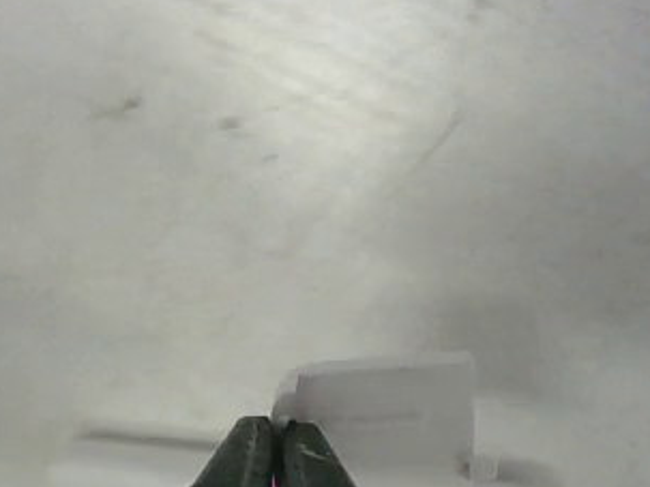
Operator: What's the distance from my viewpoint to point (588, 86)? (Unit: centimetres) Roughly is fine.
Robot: 17
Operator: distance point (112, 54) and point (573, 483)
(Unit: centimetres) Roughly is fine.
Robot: 15
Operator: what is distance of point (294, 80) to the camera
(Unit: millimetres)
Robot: 179
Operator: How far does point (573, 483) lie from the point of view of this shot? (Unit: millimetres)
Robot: 201
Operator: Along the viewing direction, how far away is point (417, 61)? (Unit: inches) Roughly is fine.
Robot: 7
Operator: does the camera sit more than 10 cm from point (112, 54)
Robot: Yes
